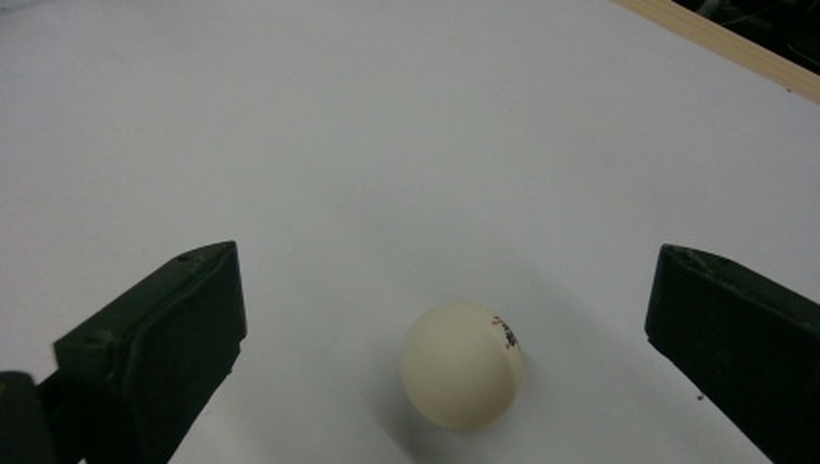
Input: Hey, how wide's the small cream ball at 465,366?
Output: The small cream ball at 465,366: about 3.8 centimetres.
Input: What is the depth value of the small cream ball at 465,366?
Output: Depth: 12.4 centimetres.
